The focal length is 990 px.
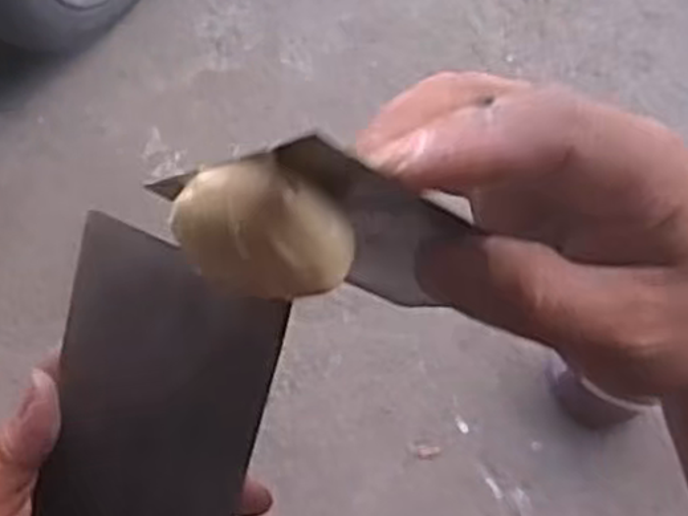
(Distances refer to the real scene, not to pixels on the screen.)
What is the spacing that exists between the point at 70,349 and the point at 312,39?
155.2 cm

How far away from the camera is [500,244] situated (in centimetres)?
26.2

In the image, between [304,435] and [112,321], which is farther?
[304,435]

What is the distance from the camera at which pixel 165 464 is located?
0.347 m

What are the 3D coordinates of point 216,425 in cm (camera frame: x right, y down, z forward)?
(-4.5, 5.9, 34.4)

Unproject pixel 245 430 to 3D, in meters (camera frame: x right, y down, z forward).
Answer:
(-0.035, 0.061, 0.343)

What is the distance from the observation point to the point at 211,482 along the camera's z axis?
1.147 ft

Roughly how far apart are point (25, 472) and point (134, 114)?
56.76 inches

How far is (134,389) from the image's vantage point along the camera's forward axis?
0.337m

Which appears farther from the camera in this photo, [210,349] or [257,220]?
[210,349]

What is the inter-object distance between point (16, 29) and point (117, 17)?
0.288m

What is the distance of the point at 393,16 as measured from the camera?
185.9 cm

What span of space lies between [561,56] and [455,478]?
0.775 m

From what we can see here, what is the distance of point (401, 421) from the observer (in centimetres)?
151.3

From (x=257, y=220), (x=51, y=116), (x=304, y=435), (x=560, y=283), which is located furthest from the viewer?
(x=51, y=116)

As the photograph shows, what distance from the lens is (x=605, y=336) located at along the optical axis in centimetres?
26.0

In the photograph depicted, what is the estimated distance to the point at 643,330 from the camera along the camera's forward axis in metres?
0.263

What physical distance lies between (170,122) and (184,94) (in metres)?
0.066

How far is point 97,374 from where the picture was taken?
0.335 m

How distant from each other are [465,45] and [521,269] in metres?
1.610

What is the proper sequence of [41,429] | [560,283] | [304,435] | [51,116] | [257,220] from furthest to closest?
[51,116] → [304,435] → [41,429] → [560,283] → [257,220]

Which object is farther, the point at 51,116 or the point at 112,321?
the point at 51,116

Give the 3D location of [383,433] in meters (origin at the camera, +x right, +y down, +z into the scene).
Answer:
(0.059, 0.266, 1.503)
